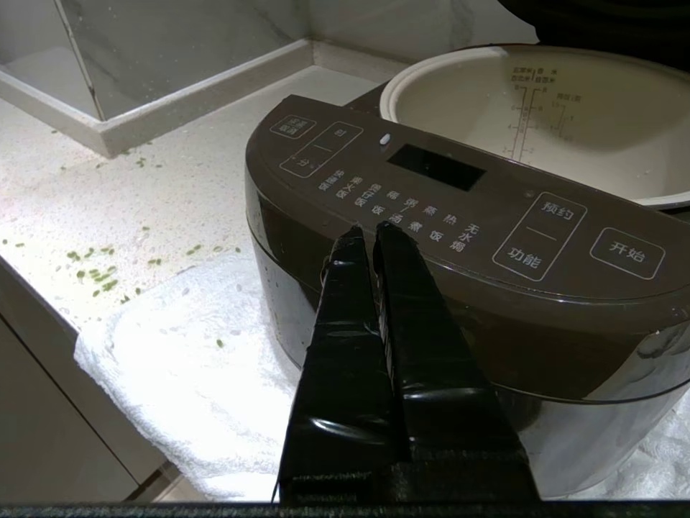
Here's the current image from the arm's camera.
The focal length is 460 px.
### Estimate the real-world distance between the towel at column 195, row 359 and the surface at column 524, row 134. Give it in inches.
about 13.7 inches

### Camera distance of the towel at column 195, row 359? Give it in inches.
about 14.2 inches

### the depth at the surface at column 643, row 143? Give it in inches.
about 14.8 inches

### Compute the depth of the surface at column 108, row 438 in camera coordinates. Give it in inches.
about 33.8 inches

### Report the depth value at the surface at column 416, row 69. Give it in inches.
about 14.1 inches

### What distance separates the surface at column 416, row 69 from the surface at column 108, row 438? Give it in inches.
about 33.9 inches

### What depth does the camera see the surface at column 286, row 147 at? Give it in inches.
about 9.0 inches

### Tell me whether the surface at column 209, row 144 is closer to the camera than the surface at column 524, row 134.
no

